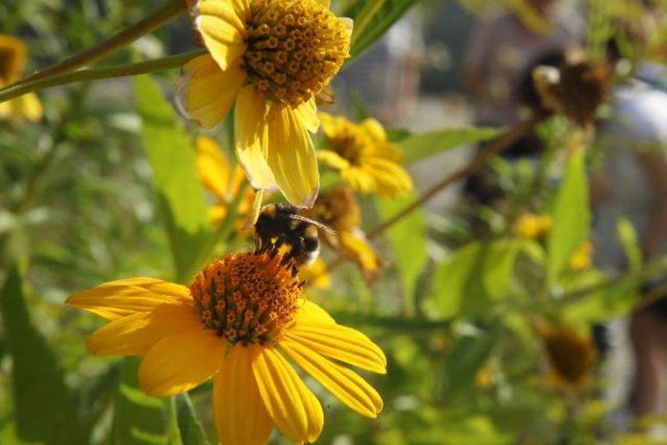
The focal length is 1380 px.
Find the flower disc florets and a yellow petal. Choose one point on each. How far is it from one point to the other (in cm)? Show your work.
Flower disc florets: pixel (247, 296), depth ≈ 28.1 cm
Yellow petal: pixel (129, 297), depth ≈ 26.1 cm
Offset across the image ≈ 2.0 cm
Depth offset = 28.1 − 26.1 = 2.0 cm
Distance = √(offset across the image² + depth offset²) = √(2.0² + 2.0²) = 2.8 cm
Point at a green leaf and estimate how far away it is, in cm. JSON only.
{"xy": [172, 177], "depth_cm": 32.6}
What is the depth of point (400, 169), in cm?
33.6
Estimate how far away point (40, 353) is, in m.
0.314
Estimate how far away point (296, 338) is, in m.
0.277
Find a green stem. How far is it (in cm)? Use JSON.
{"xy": [110, 43], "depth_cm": 23.1}
